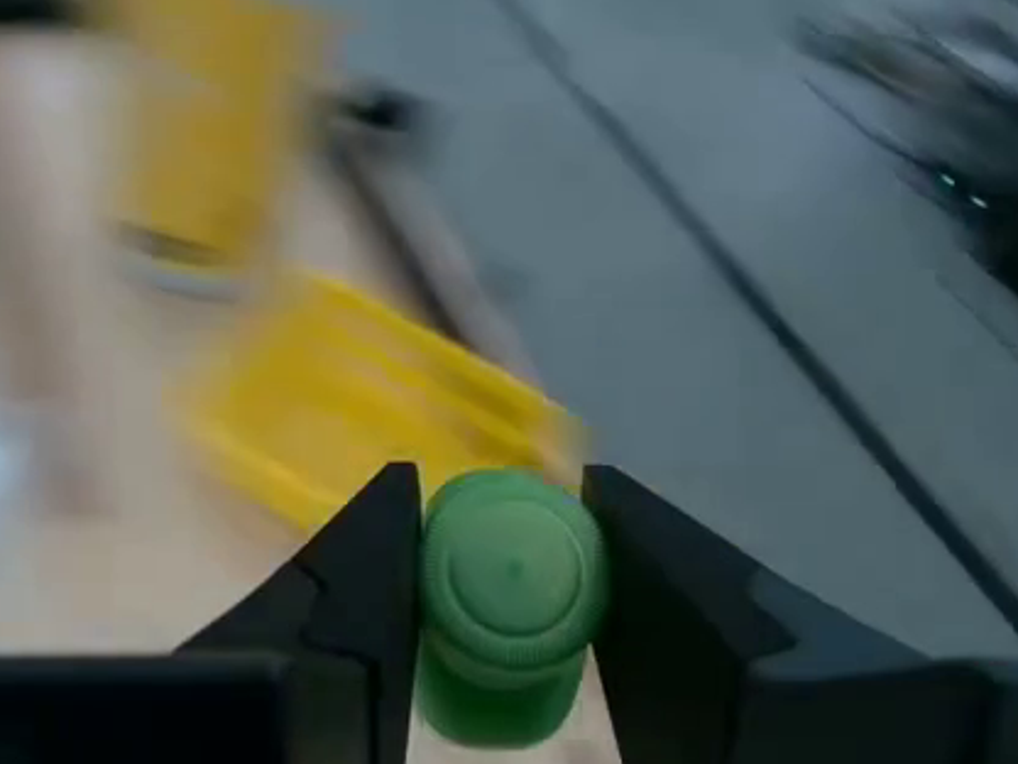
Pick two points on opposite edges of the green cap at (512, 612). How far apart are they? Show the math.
True span ≈ 3.2 cm
Opposite edges: (510, 746), (516, 472)
Span in the image = √((516 − 510)² + (746 − 472)²) = 274 px
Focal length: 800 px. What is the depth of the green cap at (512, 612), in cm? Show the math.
Distance from the camera = focal length × true span / span in the image = 800 × 3.2 / 274 = 9.3 cm
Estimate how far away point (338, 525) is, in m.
0.09
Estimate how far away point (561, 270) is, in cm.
176.8
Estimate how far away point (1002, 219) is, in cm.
226.5
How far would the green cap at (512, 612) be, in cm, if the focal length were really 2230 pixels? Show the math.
Distance from the camera = focal length × true span / span in the image = 2230 × 3.2 / 274 = 26.0 cm
